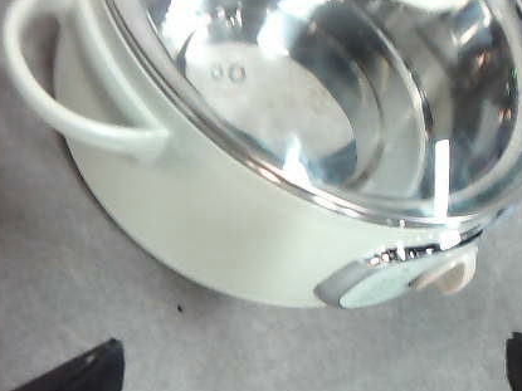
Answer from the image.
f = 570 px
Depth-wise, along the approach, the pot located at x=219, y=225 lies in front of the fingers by 11.8 centimetres.
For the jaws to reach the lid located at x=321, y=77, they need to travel 0.3 centimetres to the right, 3.8 centimetres up and 30.1 centimetres forward.
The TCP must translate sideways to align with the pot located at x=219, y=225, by 4.2 centimetres to the left.
